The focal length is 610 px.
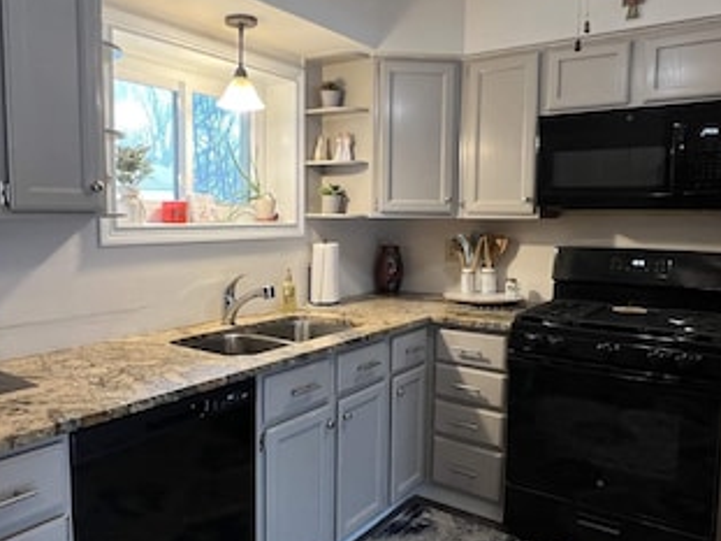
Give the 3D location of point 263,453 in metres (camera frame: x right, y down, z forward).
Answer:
(-0.32, 0.60, 2.01)

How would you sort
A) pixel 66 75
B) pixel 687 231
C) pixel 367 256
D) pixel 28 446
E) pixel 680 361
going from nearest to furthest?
1. pixel 28 446
2. pixel 66 75
3. pixel 680 361
4. pixel 687 231
5. pixel 367 256

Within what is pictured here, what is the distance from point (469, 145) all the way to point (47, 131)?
1969mm

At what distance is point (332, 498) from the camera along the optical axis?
2.36 metres

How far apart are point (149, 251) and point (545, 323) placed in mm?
1607

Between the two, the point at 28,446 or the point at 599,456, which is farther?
the point at 599,456

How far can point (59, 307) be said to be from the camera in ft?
6.83

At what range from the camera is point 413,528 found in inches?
106

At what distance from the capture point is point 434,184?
10.1 ft

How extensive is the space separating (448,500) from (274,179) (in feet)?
5.87

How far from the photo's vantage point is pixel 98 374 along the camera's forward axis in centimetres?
180

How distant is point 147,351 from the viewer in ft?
6.91

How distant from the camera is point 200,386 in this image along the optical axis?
68.1 inches

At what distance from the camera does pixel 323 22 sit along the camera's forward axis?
2.56 meters

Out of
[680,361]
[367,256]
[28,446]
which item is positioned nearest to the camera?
[28,446]

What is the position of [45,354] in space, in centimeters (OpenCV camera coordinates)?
(-105, 28, 203)

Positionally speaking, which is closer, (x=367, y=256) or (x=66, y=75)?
(x=66, y=75)

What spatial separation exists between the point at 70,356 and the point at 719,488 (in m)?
2.31

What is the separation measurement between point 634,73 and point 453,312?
1.30 meters

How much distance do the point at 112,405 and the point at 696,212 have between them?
2536mm

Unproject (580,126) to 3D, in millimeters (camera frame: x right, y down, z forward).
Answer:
(967, -635, 2732)

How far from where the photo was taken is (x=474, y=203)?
120 inches

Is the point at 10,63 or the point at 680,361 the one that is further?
the point at 680,361
